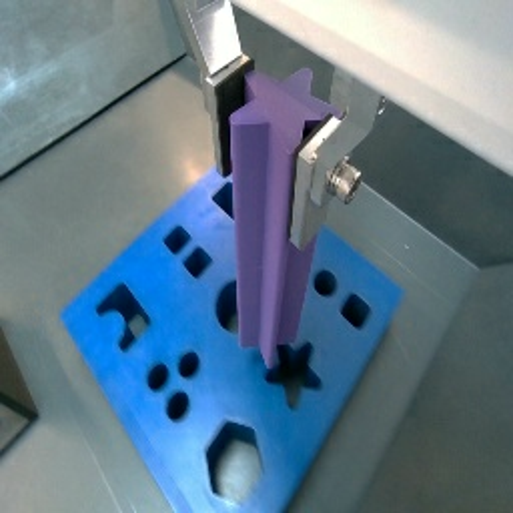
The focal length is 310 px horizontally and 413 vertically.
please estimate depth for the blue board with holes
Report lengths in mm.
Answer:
237 millimetres
